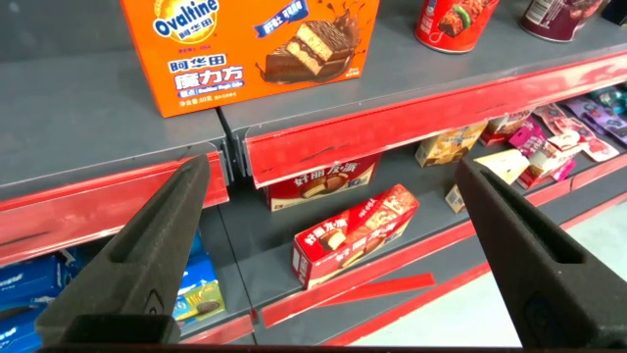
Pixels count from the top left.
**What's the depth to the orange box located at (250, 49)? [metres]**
0.230m.

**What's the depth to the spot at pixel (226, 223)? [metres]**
0.665m.

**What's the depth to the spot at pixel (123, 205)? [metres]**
0.215m.

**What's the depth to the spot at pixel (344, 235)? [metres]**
0.540m.

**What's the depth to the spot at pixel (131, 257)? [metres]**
0.078m.

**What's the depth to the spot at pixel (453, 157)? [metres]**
0.828m.

